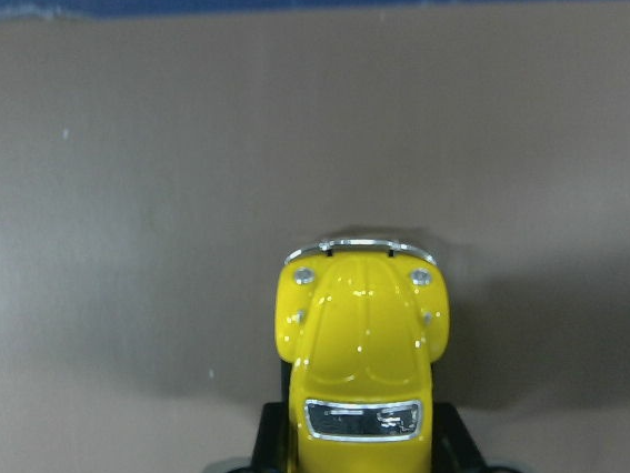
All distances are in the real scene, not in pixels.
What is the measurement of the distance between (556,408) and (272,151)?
117mm

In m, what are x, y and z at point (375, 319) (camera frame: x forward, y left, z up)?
(0.129, -0.015, -0.021)

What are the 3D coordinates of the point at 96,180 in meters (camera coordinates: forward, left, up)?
(0.156, 0.066, 0.017)

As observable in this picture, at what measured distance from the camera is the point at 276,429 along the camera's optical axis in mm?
129

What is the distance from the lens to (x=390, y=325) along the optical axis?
12.9 centimetres

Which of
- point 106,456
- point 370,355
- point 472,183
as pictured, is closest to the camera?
point 370,355

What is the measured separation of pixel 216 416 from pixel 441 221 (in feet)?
0.311

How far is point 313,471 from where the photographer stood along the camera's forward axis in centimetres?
12.3

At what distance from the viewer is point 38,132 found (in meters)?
0.155

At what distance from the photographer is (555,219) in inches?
5.84

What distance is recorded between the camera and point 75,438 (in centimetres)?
17.1

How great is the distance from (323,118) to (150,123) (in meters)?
0.051

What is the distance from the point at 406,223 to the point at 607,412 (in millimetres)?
86

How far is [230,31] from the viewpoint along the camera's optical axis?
14.6 cm

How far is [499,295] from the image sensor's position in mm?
153

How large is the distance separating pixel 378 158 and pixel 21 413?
14.4 cm

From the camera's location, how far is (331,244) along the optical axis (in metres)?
0.150

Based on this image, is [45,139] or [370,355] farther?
[45,139]

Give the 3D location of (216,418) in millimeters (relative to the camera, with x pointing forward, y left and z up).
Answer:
(166, 32, -59)

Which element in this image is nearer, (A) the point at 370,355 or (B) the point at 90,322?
(A) the point at 370,355

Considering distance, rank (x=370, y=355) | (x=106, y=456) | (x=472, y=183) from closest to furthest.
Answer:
(x=370, y=355) → (x=472, y=183) → (x=106, y=456)

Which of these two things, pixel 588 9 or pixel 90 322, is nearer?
pixel 588 9

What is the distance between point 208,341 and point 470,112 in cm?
10.4
